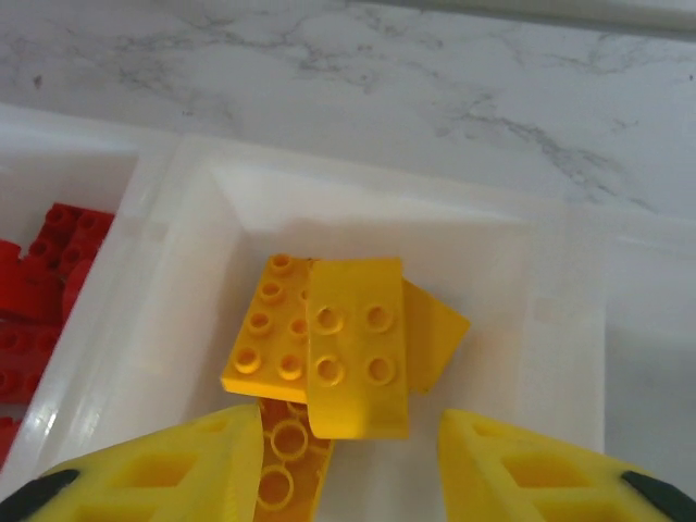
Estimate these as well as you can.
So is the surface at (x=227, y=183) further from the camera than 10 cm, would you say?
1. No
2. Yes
2
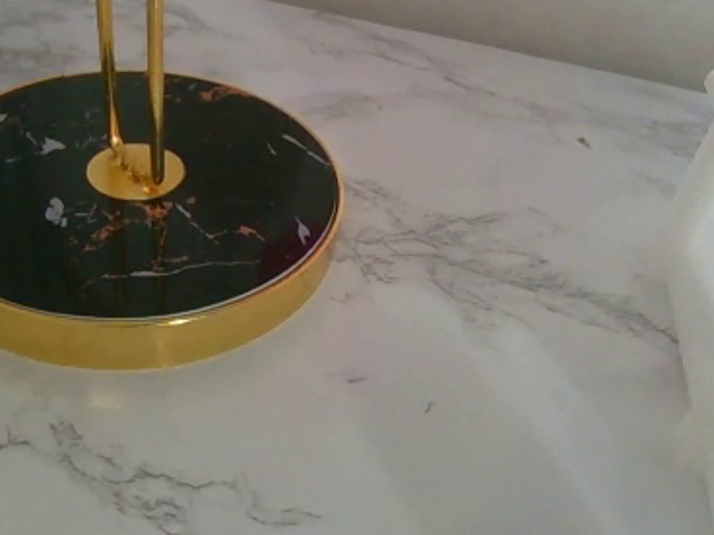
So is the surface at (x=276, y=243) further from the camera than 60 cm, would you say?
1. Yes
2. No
2
